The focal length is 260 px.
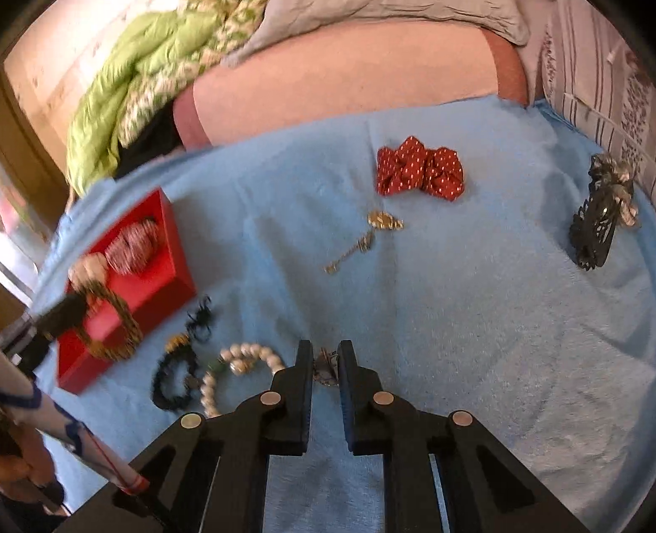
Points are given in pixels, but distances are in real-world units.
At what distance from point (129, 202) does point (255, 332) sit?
18.62 inches

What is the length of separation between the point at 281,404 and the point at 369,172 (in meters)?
0.26

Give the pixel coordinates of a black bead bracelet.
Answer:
(174, 377)

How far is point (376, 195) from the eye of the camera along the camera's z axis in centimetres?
25.2

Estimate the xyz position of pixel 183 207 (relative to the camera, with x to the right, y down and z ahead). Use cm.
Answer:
(-21.9, -9.3, 34.2)

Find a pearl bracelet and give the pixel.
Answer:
[238,369]

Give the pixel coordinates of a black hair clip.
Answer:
[599,225]

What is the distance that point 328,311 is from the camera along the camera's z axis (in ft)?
0.62

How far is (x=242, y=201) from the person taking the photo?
11.87 inches

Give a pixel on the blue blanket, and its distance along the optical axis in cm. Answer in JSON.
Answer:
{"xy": [452, 306], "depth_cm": 16.5}

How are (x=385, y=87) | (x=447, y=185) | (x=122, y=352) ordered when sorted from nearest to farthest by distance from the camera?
(x=122, y=352) < (x=447, y=185) < (x=385, y=87)

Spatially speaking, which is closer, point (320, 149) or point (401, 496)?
point (401, 496)

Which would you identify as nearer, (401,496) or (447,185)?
(401,496)

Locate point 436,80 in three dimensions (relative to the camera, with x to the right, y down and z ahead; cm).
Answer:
(21.0, -36.1, 37.2)

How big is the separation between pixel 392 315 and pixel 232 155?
398 millimetres

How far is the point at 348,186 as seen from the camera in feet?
0.89

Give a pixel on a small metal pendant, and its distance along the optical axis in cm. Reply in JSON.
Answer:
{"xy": [325, 369], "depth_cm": 12.0}

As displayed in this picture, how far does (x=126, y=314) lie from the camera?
0.434 feet

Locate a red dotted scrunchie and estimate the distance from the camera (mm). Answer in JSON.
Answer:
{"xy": [418, 171], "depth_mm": 215}

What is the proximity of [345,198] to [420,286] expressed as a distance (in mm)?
126

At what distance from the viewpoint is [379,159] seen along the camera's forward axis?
0.845 ft

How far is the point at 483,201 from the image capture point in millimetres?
213

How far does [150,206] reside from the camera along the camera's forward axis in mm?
343
